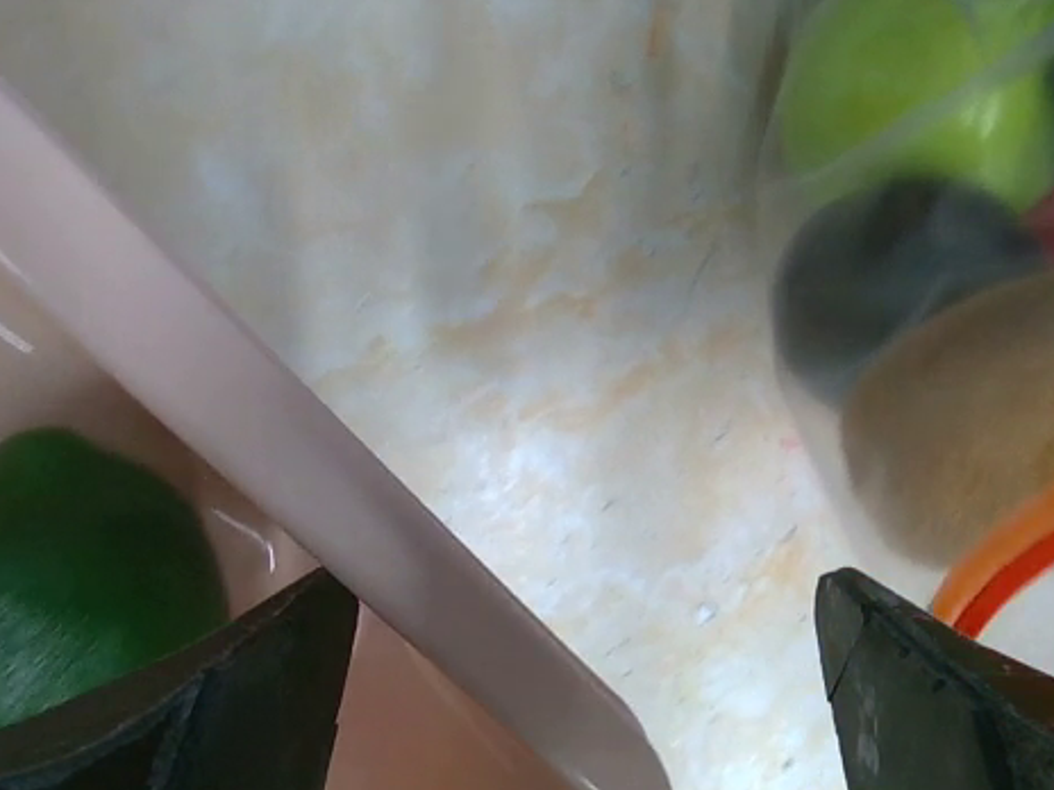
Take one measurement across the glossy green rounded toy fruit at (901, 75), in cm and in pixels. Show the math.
Actual span ≈ 6.5 cm
Edge pixels: (787, 67), (1043, 85)
Span in the image = sqrt((1043 - 787)^2 + (85 - 67)^2) = 257 px
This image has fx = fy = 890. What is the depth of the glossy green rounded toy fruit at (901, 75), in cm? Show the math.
Distance = focal length * actual span / span in the image = 890 * 6.5 / 257 = 22.5 cm
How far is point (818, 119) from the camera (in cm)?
23.7
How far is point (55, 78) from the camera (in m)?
0.187
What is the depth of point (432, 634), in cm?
11.4
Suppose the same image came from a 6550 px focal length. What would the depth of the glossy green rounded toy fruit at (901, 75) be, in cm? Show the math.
Distance = focal length * actual span / span in the image = 6550 * 6.5 / 257 = 165.7 cm
